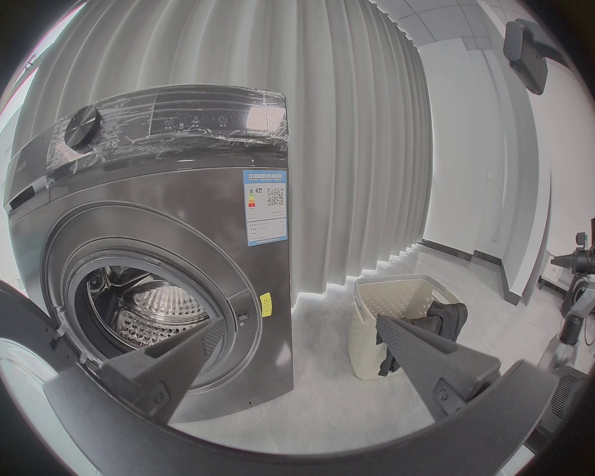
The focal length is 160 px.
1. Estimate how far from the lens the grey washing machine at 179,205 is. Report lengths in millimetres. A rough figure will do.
175 mm
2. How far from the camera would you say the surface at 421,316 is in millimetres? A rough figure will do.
570 mm
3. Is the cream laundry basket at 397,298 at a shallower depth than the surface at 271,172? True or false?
False
